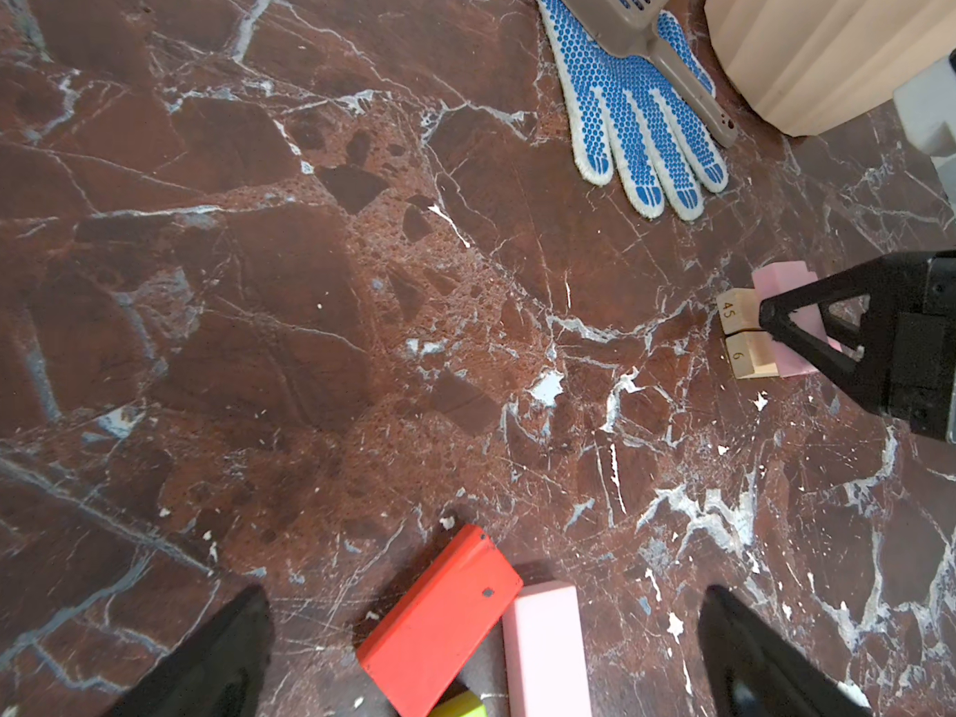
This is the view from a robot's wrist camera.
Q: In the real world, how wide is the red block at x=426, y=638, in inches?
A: 1.3
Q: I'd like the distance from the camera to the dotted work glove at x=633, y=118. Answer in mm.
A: 303
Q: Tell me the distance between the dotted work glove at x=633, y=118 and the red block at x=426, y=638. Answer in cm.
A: 29.8
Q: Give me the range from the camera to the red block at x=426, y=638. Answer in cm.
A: 16.7
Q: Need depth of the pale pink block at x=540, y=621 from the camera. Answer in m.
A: 0.185
